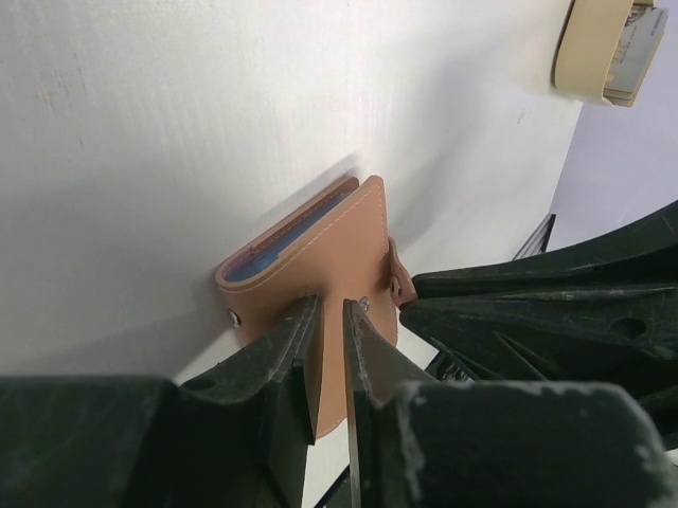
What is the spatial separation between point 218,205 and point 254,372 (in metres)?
0.06

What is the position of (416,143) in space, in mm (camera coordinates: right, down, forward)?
(37, -58, 210)

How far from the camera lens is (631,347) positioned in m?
0.14

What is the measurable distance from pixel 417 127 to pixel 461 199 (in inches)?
4.03

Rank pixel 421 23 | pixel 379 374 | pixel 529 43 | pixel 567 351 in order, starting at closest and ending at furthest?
1. pixel 379 374
2. pixel 567 351
3. pixel 421 23
4. pixel 529 43

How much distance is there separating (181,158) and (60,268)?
0.04 m

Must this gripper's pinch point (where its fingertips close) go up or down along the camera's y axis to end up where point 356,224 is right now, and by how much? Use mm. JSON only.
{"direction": "up", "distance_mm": 29}

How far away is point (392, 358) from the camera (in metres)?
0.09

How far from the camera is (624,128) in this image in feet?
1.84

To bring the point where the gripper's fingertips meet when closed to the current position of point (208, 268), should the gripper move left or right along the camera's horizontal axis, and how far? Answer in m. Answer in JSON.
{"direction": "left", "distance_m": 0.037}

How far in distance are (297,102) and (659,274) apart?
5.70 inches

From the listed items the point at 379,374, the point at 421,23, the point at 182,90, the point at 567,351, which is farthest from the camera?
the point at 421,23

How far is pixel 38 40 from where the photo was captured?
0.08 m

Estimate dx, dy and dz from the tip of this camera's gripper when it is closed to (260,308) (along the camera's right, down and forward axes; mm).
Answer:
(-22, 0, -16)

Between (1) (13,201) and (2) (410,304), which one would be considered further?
(2) (410,304)

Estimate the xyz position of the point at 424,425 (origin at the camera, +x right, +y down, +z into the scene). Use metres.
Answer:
(0.006, 0.013, 0.032)

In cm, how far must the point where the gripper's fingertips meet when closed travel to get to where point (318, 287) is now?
0.8

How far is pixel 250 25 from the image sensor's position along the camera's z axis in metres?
0.11

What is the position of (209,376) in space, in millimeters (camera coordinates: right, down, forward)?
(-25, 22, 78)

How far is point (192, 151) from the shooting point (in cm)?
11.0

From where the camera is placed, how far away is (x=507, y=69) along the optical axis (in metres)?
0.28

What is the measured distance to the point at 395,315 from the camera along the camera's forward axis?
8.53 inches

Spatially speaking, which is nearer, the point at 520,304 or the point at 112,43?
the point at 112,43

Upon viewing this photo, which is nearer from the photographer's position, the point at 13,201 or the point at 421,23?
the point at 13,201

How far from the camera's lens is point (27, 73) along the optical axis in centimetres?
7.6

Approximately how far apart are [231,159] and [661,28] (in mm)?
490

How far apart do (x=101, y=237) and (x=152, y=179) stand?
1.9cm
